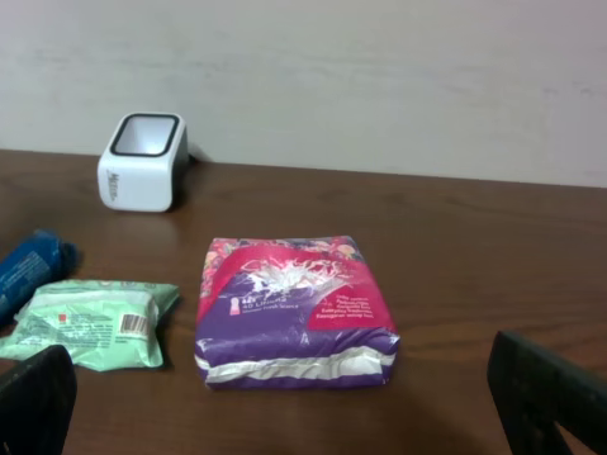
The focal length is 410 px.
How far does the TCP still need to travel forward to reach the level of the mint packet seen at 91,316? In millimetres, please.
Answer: 173mm
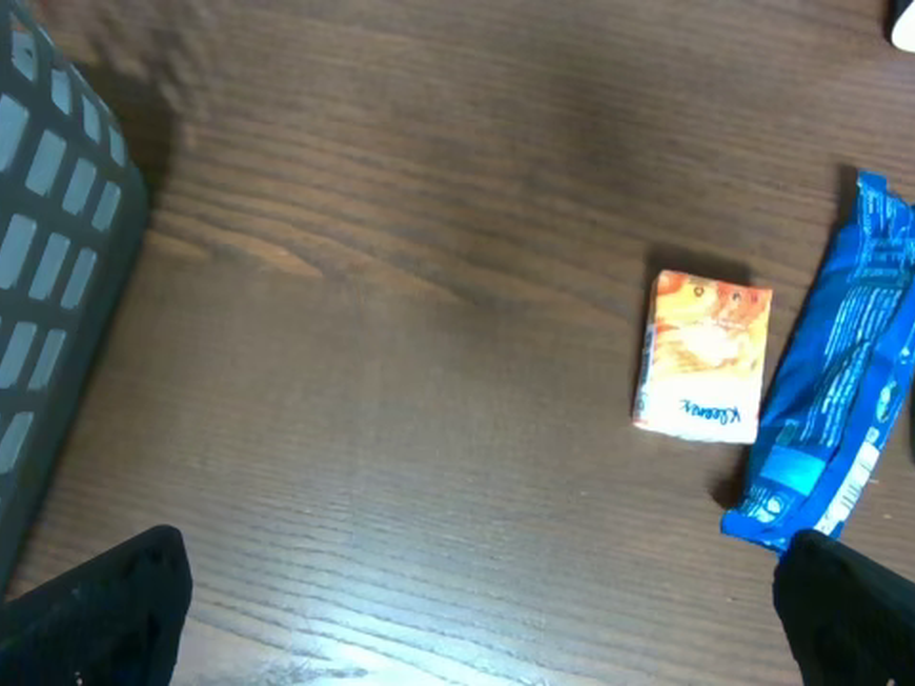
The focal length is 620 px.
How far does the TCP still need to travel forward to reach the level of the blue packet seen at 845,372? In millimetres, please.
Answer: 181mm
